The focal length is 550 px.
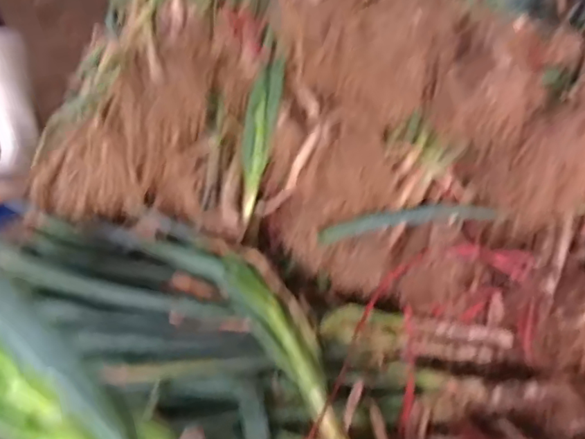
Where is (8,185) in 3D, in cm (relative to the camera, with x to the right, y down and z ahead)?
(-60.1, -7.3, 116.4)

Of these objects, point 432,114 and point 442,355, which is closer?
point 442,355

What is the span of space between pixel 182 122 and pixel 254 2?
29.1 cm

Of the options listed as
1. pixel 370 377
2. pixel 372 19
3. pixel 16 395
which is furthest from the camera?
pixel 372 19

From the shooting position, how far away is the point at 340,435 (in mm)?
723

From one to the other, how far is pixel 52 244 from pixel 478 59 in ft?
2.606

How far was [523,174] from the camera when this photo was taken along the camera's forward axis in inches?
36.85

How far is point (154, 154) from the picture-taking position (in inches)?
40.87

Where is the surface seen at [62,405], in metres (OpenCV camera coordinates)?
(-0.130, 0.105, 0.313)

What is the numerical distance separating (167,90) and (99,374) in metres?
0.537

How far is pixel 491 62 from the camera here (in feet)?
3.026

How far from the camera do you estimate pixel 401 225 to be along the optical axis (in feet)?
3.149

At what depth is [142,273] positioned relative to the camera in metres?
0.878

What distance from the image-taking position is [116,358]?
726mm

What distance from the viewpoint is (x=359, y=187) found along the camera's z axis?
0.922 m

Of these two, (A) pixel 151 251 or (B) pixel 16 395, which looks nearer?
(B) pixel 16 395

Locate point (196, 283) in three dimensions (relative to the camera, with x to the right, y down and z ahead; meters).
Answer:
(-0.151, 0.101, 0.867)

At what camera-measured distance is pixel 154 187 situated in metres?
1.062

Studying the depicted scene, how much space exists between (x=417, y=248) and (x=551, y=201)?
243 mm

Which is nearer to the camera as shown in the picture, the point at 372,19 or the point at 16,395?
the point at 16,395

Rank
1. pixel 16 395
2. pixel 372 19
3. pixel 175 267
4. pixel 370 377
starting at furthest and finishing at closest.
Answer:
pixel 372 19, pixel 175 267, pixel 370 377, pixel 16 395

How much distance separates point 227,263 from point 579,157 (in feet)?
2.008

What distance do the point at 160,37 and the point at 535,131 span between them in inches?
27.02
